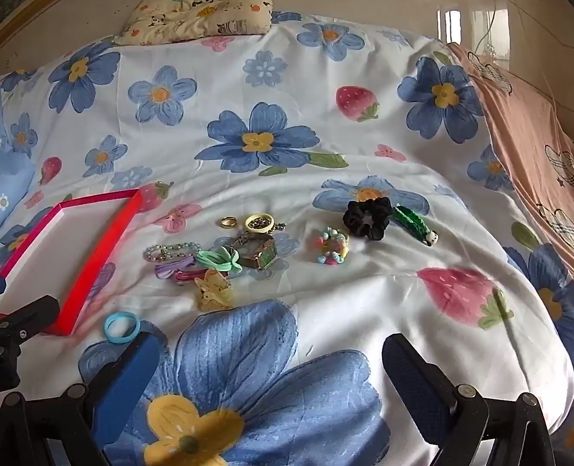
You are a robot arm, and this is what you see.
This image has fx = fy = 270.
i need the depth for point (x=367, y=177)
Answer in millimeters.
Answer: 470 millimeters
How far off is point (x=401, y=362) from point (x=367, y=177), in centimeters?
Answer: 42.3 centimeters
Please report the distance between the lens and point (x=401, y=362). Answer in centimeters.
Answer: 8.8 centimeters
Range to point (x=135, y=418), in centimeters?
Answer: 13.5 centimeters
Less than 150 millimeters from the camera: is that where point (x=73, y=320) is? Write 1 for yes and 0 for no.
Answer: 0
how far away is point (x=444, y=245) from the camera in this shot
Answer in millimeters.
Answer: 310 millimeters
